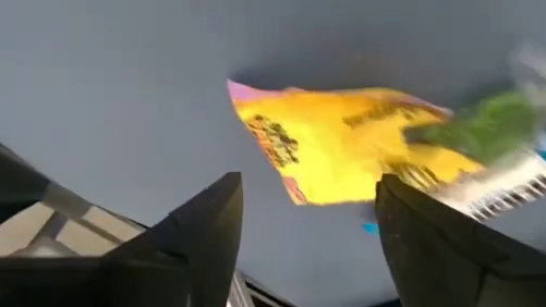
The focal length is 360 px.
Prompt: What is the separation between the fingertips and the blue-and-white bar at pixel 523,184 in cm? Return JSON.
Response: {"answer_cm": 7.8}

